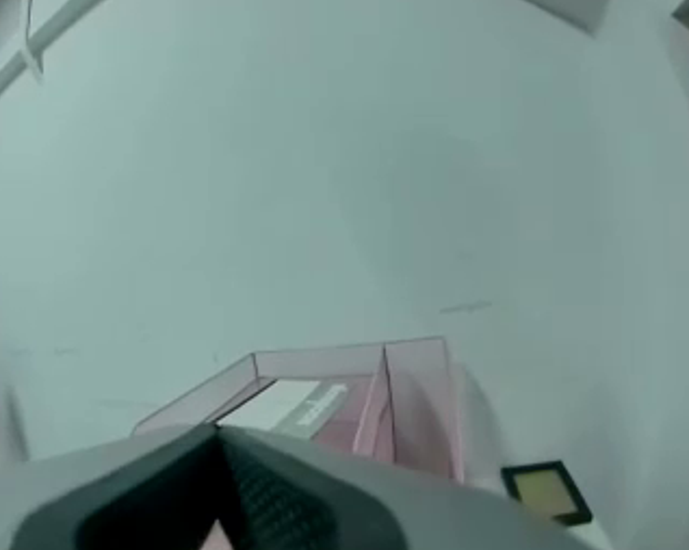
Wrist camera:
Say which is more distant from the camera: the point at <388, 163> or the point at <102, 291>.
the point at <102, 291>
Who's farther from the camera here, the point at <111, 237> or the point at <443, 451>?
the point at <111, 237>
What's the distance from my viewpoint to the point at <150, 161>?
610 mm
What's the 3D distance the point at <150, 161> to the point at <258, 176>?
274 mm
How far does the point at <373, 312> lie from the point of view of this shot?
564 mm
